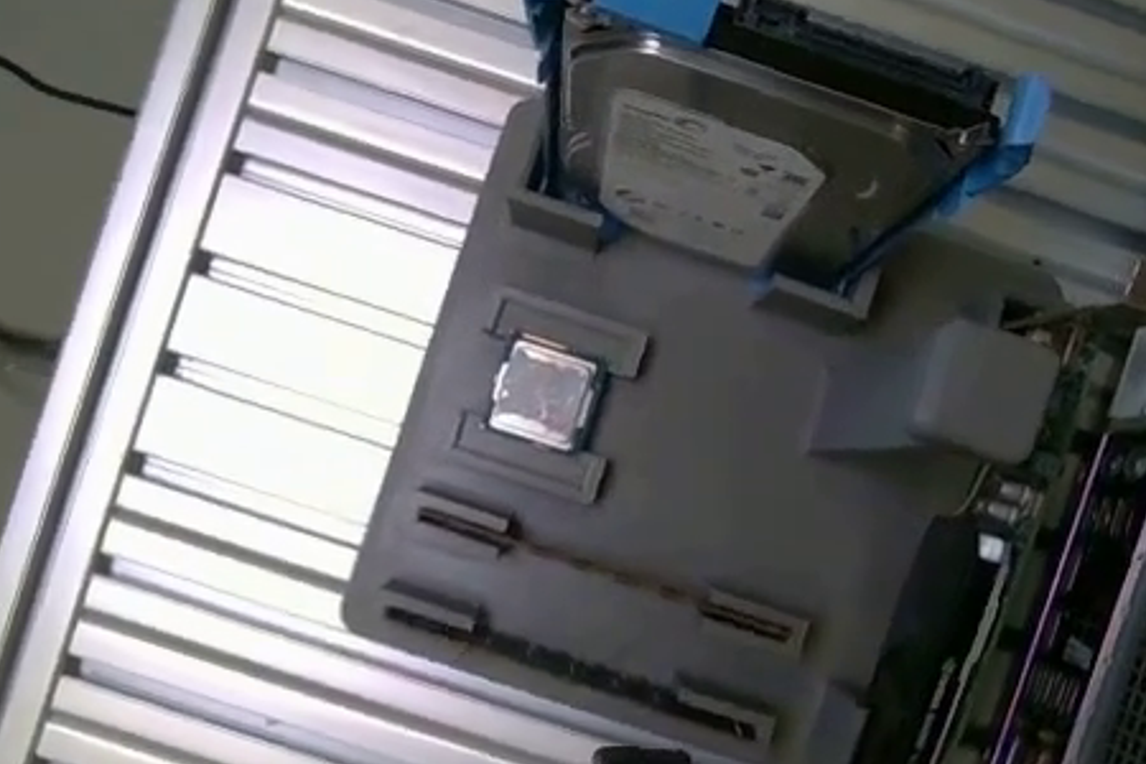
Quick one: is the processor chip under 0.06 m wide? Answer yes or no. yes
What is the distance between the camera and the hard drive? 0.249 m
